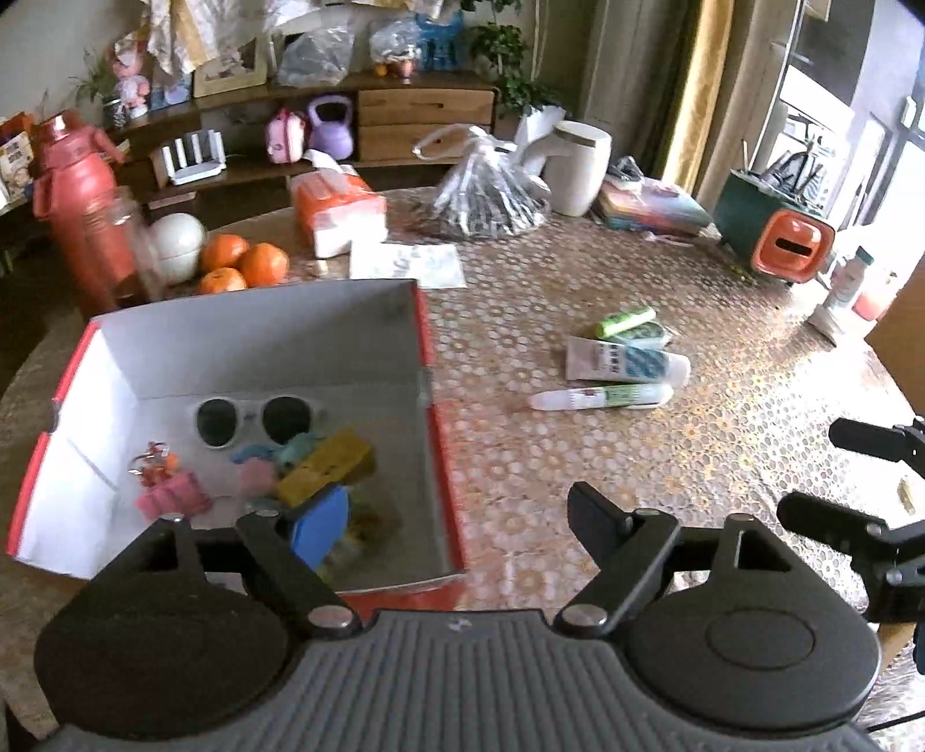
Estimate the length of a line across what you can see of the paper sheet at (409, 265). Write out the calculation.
Physical size ≈ 13.1 cm
Opposite edges: (350, 265), (461, 266)
Size in the image = √((461 - 350)² + (266 - 265)²) = 111 px
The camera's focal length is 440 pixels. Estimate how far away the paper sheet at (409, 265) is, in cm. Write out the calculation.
Depth = focal length · physical size / size in the image = 440 · 13.1 / 111 = 51.9 cm
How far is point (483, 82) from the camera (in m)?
1.382
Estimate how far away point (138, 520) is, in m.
0.264
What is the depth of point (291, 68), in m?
1.155
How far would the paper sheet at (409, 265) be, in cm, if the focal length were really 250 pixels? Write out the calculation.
Depth = focal length · physical size / size in the image = 250 · 13.1 / 111 = 29.5 cm
